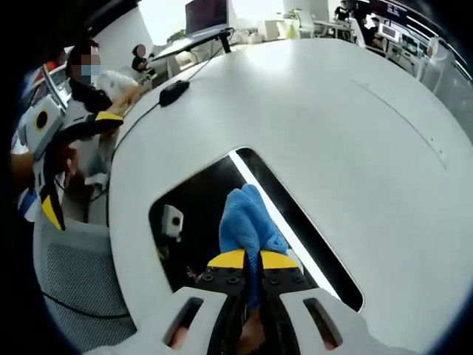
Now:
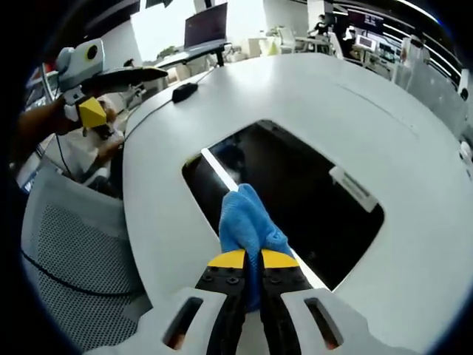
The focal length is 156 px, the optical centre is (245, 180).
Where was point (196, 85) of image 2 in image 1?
[187, 83]
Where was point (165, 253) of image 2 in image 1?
[141, 292]
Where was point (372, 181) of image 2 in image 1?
[369, 258]
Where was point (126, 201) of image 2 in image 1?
[112, 229]
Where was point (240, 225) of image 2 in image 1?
moved
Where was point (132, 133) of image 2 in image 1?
[121, 144]
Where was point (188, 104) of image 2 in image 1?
[177, 108]
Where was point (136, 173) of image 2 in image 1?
[118, 200]
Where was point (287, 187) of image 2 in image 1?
hidden
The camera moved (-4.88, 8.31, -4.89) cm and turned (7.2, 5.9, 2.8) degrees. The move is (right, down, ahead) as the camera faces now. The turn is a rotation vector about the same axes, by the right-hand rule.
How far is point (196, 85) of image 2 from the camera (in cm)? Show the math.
Same point in image 1: (187, 83)
Lens distortion: too large to triangulate
Estimated depth ≈ 39.0 cm
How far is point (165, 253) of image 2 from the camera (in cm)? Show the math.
Same point in image 1: (141, 292)
Lens distortion: too large to triangulate
Estimated depth ≈ 14.2 cm
